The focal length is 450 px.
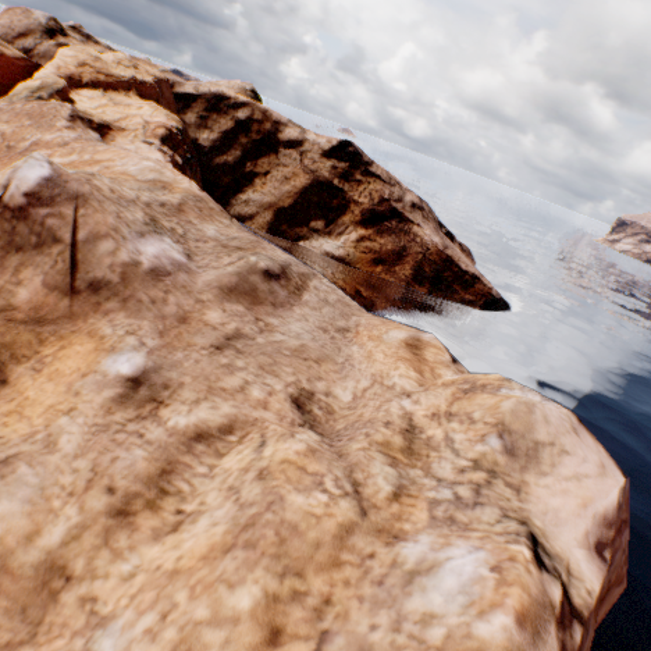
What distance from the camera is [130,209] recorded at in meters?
11.0

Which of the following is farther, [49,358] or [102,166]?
[102,166]

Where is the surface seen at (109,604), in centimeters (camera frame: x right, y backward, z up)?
(-265, -579, -346)

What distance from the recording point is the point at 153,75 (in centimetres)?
3672

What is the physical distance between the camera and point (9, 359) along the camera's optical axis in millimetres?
8634

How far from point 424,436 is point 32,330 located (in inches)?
306

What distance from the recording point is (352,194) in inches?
1595

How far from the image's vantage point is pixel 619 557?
7.28m

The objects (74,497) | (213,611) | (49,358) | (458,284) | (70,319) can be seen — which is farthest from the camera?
(458,284)

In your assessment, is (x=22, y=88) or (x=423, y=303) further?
(x=423, y=303)

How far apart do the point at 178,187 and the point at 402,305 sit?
23.7 metres

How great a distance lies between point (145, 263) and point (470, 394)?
7.65 metres

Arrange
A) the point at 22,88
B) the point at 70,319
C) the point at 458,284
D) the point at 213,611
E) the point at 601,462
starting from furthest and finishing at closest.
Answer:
the point at 458,284 → the point at 22,88 → the point at 70,319 → the point at 601,462 → the point at 213,611

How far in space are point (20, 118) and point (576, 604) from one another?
20.9 metres

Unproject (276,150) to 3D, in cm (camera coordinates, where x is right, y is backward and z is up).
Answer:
(-432, -4128, 1598)

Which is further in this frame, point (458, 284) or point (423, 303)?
point (458, 284)

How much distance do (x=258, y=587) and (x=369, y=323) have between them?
7374 mm

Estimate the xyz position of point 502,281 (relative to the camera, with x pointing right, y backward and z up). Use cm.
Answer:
(2189, -5281, 539)

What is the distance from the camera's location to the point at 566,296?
56.4 meters

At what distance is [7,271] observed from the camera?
32.0 feet

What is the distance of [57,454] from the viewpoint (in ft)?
24.0

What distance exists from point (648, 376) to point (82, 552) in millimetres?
45091

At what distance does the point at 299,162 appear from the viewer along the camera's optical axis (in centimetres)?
4083
